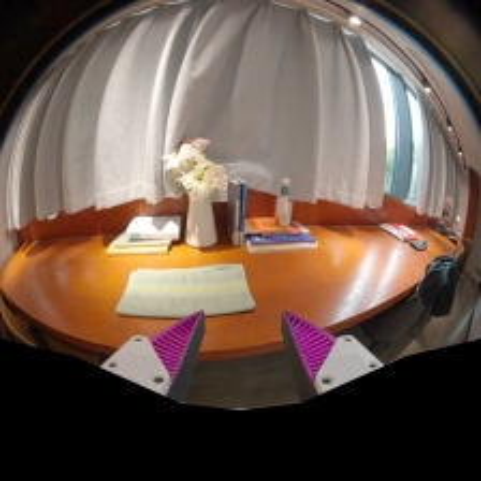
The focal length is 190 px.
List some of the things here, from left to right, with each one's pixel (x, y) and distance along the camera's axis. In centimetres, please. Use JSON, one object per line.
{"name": "book", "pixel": [114, 250], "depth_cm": 62.0}
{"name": "book", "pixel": [121, 241], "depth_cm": 65.8}
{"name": "book", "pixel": [142, 228], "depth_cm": 67.6}
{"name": "flower bouquet", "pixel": [198, 177], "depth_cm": 57.3}
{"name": "white flower vase", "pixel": [200, 230], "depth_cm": 68.4}
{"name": "green placemat", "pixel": [217, 288], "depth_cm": 49.0}
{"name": "book", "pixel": [232, 185], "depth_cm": 68.0}
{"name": "book", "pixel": [267, 226], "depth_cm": 78.0}
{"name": "book", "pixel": [275, 239], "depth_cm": 73.0}
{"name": "white bottle", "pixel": [284, 205], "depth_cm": 73.2}

